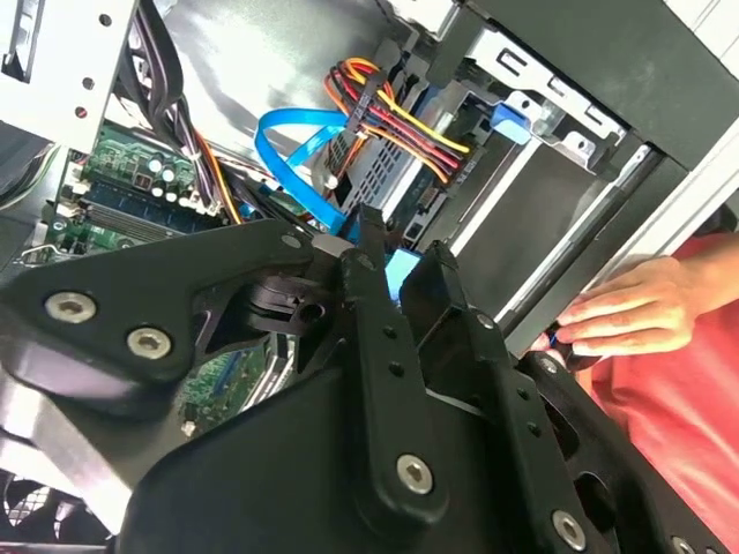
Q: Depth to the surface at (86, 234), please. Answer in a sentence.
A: The z-distance from the camera to the surface at (86, 234) is 0.321 metres.
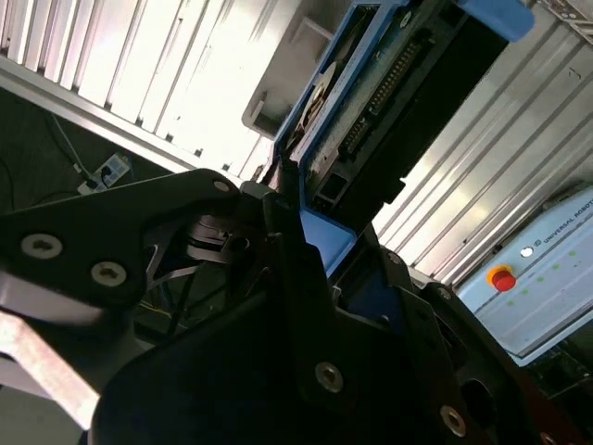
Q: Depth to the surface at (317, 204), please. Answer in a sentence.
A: The z-distance from the camera to the surface at (317, 204) is 0.126 metres.
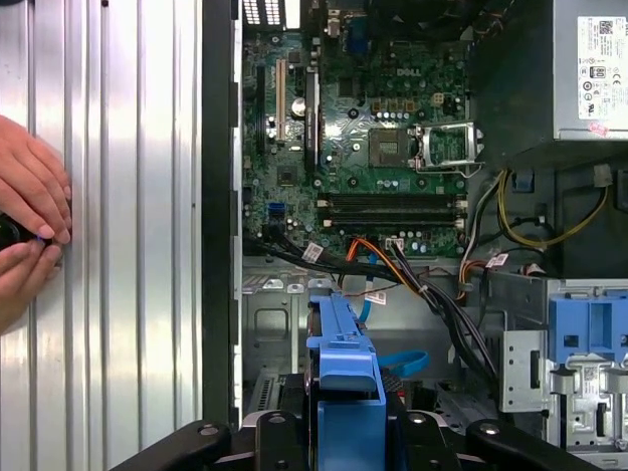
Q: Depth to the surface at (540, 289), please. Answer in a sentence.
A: The z-distance from the camera to the surface at (540, 289) is 0.305 metres.
